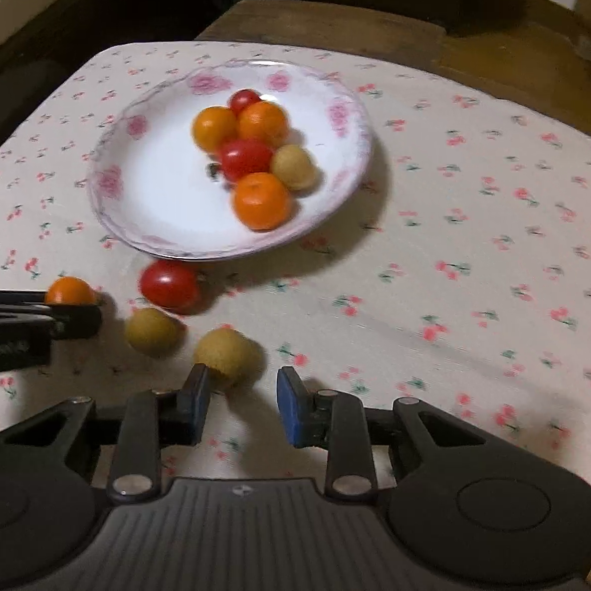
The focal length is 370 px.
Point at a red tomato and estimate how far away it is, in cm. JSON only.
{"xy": [242, 157], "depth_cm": 21.3}
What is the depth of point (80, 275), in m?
0.24
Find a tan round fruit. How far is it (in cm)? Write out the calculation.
Position in the image: (294, 169)
Endpoints: (276, 150), (313, 185)
Size in the image = √((313 − 276)² + (185 − 150)²) = 51 px
True size ≈ 3.0 cm
Distance from the camera = focal length × true size / size in the image = 370 × 3.0 / 51 = 21.8 cm
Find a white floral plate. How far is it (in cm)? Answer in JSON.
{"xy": [153, 191], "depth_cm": 24.6}
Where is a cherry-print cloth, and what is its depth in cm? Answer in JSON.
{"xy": [473, 281], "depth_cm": 18.6}
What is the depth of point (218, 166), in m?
0.23
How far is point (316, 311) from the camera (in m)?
0.20
